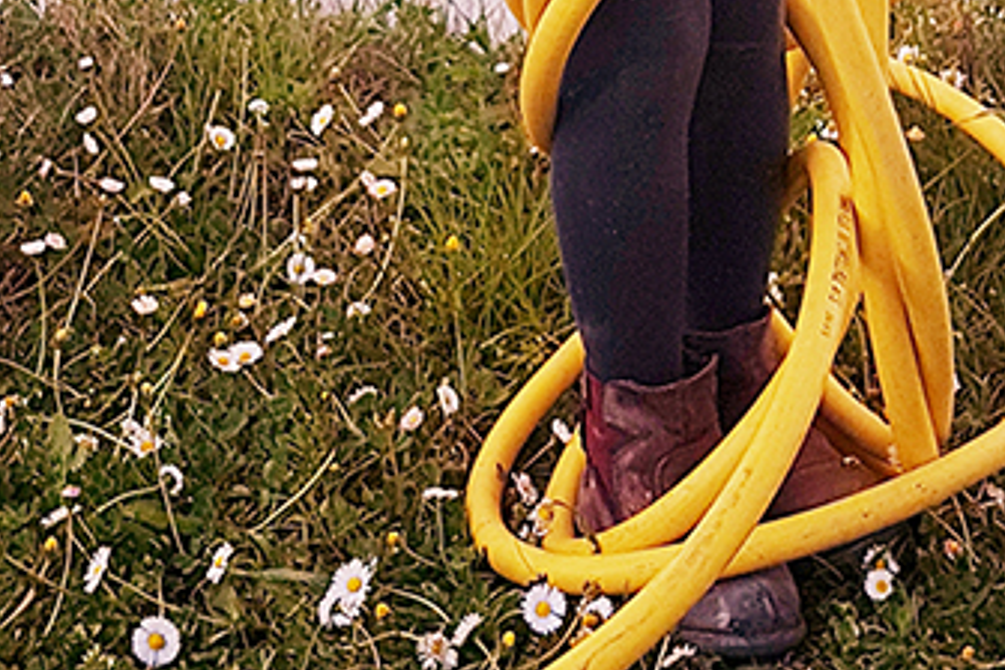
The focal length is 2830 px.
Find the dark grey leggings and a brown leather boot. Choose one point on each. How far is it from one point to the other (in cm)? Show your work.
Dark grey leggings: pixel (680, 85), depth ≈ 135.0 cm
Brown leather boot: pixel (647, 474), depth ≈ 144.6 cm
Difference across the image ≈ 19.4 cm
Depth difference = 144.6 − 135.0 = 9.6 cm
Total distance = √(difference across the image² + depth difference²) = √(19.4² + 9.6²) = 21.6 cm
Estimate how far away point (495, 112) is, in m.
1.865
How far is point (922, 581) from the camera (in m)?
1.506
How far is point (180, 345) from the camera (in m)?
1.692
